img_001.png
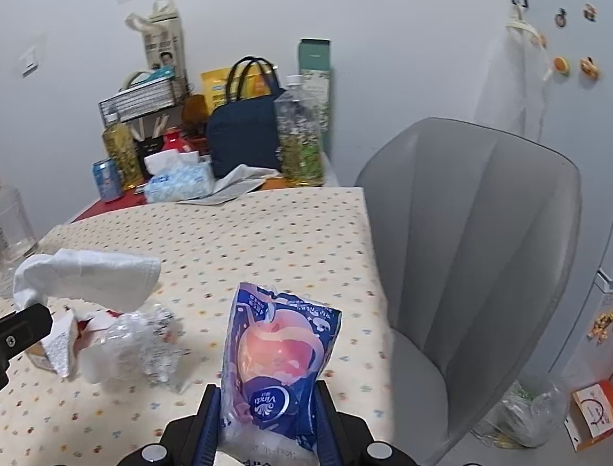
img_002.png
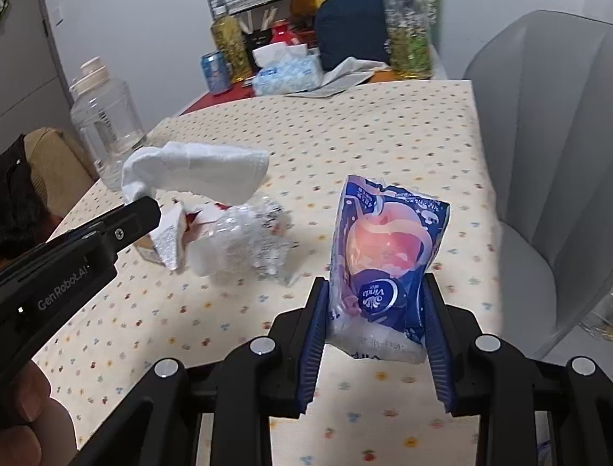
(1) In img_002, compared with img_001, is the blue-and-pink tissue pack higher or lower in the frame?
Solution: Higher
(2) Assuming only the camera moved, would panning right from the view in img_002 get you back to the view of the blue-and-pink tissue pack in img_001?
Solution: Yes
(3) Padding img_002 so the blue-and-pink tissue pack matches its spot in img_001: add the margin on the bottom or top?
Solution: Top
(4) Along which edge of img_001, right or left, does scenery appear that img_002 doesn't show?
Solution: Right
